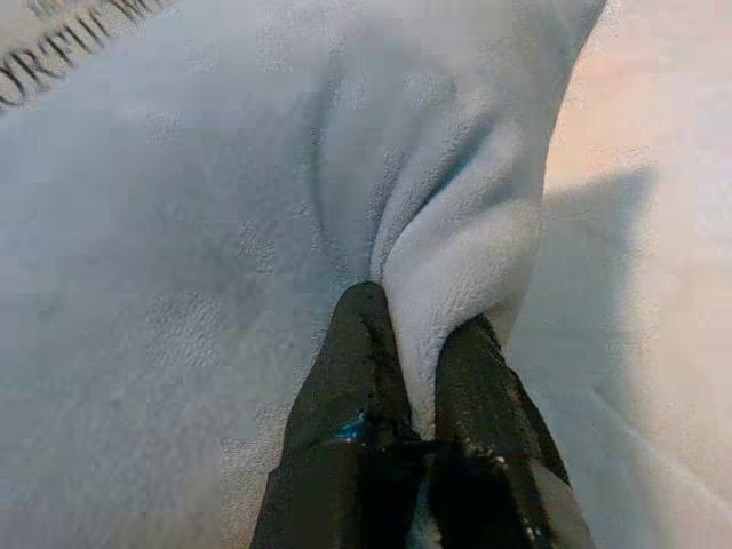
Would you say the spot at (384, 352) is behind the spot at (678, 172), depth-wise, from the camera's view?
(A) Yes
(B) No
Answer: B
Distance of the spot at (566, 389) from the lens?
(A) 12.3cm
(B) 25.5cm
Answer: B
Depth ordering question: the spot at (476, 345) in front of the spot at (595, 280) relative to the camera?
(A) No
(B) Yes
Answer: B
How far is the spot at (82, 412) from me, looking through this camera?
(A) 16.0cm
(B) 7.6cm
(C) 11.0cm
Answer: B
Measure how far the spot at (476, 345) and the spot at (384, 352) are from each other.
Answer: 1.4cm
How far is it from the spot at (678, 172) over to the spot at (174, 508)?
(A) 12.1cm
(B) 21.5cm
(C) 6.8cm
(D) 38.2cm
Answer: D
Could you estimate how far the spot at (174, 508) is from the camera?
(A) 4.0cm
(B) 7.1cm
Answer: B
